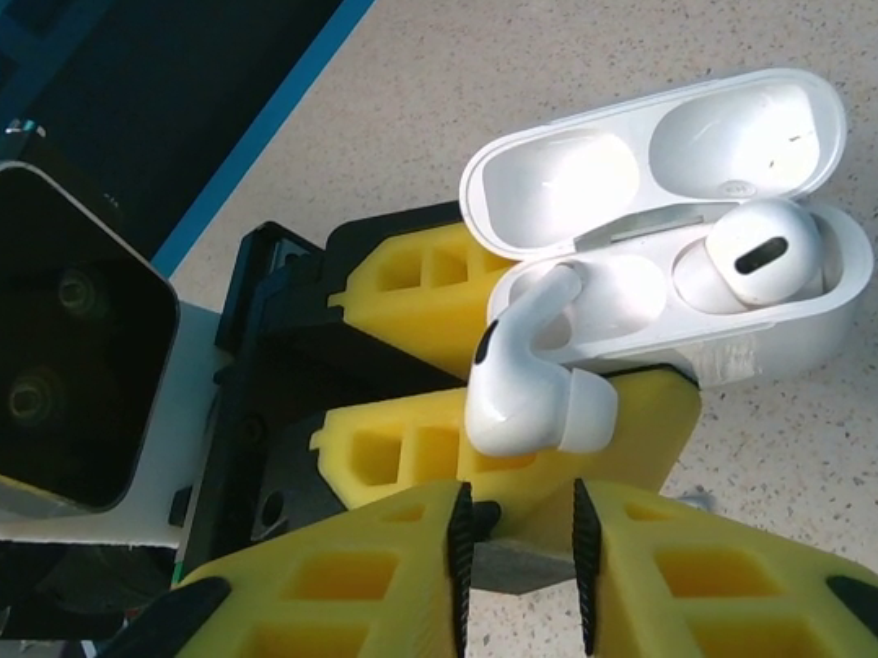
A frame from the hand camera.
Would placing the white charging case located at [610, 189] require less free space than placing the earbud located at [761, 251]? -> no
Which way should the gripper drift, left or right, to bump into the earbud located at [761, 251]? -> right
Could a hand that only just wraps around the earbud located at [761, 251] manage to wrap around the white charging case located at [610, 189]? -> no
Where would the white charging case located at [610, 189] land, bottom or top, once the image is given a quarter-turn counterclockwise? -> top
